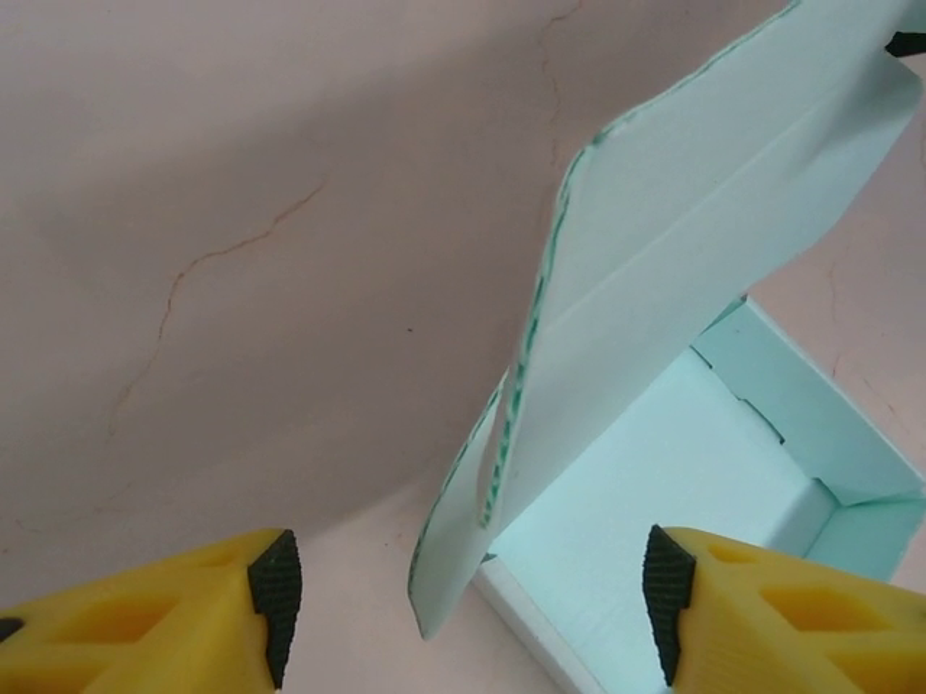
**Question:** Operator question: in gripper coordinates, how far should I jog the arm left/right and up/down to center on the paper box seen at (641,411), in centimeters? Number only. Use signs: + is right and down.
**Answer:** (+7.3, +5.9)

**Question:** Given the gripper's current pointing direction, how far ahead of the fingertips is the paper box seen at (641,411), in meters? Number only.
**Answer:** 0.138

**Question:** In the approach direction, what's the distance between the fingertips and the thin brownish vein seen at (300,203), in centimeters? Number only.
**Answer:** 17.5

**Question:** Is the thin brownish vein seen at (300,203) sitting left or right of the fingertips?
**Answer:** left

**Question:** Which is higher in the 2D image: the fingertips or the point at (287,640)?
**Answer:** the fingertips

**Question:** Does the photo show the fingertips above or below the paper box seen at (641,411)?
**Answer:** below

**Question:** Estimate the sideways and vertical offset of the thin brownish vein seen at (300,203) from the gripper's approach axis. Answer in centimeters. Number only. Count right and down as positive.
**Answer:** (-7.3, -2.2)

